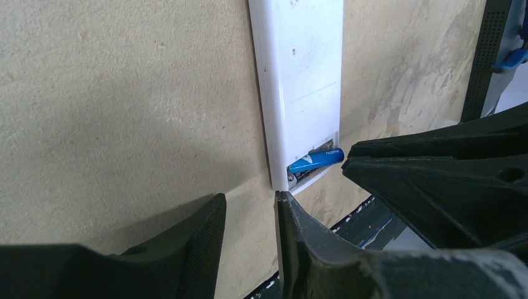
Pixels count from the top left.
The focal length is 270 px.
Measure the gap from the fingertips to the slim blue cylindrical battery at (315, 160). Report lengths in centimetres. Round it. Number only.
5
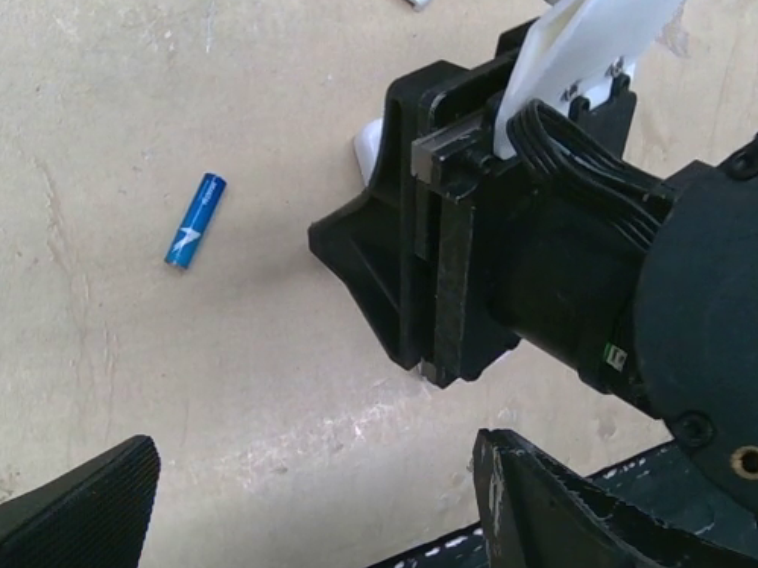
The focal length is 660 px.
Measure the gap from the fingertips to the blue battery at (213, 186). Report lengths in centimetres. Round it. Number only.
16
